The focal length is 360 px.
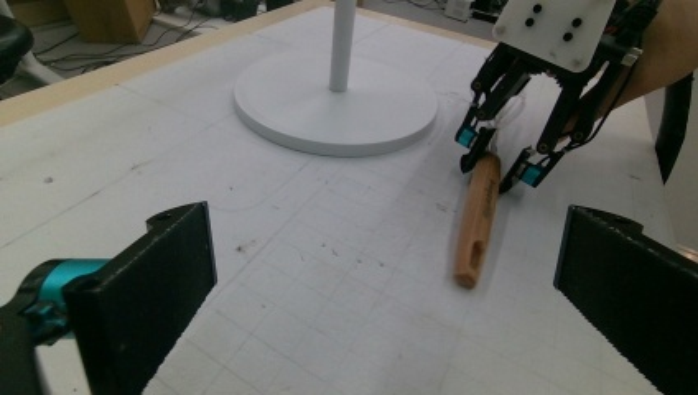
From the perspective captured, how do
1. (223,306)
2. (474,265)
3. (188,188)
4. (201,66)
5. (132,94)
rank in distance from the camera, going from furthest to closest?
(201,66) > (132,94) > (188,188) > (474,265) > (223,306)

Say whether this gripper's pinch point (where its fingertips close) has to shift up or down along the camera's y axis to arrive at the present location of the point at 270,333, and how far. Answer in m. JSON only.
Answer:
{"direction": "down", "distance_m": 0.063}

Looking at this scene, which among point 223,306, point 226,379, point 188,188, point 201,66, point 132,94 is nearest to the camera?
point 226,379

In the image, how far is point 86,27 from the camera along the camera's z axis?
185.2cm

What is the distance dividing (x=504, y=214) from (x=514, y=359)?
11.6 centimetres

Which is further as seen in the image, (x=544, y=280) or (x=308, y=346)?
(x=544, y=280)

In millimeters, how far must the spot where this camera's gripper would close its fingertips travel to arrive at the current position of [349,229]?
130

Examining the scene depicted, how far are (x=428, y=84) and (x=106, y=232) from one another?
13.28 inches

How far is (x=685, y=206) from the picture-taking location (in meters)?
1.187

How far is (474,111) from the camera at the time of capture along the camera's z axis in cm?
28.1

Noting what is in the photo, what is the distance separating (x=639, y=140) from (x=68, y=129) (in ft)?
1.810

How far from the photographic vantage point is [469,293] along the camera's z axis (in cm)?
21.2

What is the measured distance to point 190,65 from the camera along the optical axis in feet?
1.350

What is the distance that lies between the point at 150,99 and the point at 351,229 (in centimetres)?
24.9

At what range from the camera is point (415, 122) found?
33.5 cm

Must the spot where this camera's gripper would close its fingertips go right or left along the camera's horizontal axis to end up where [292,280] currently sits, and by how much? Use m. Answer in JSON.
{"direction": "left", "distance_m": 0.043}

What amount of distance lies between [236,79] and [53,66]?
183.5 cm

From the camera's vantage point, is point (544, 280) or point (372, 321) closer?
point (372, 321)

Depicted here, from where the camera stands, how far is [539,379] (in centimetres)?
17.7

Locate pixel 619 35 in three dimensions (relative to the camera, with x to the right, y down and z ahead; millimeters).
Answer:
(164, -97, 213)

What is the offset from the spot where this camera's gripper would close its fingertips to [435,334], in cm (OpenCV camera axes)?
(3.6, 6.7, 7.7)

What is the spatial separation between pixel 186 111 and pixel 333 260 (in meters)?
0.220

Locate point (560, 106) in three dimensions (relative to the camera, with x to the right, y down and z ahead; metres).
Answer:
(0.144, -0.061, 0.239)

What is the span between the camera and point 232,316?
186 millimetres

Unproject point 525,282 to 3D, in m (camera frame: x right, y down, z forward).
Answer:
(0.112, 0.054, 0.222)

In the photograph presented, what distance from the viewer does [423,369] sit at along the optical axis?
0.572 feet
